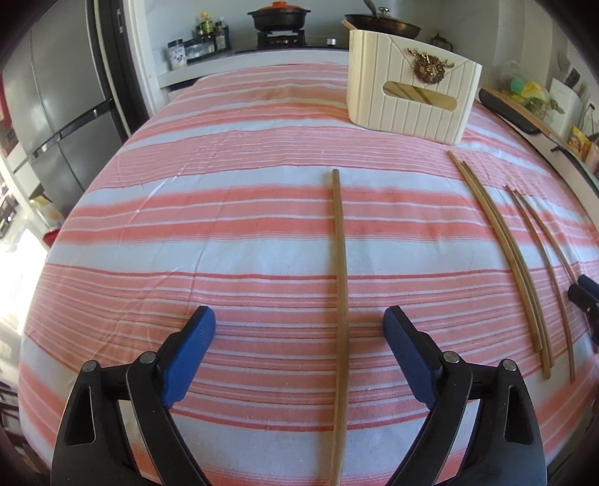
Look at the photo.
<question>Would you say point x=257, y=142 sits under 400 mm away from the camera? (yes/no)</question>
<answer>Yes.</answer>
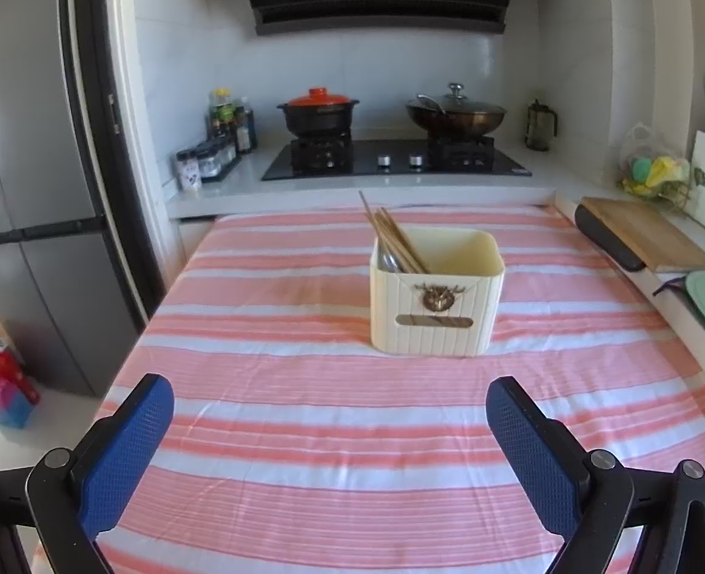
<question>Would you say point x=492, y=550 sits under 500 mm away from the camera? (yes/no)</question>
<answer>Yes.</answer>
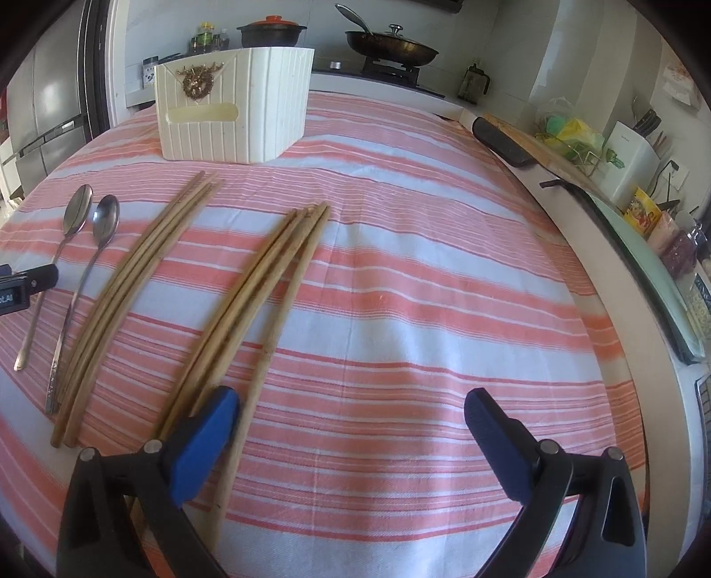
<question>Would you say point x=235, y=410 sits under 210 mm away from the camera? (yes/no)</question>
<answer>Yes.</answer>
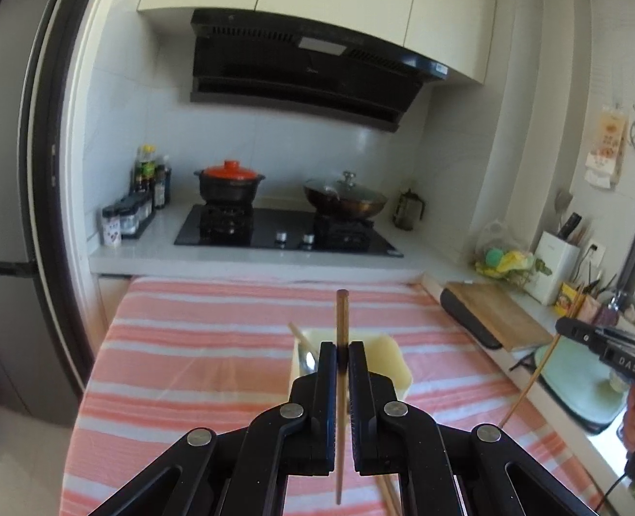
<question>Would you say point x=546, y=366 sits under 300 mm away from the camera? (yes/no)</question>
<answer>No.</answer>
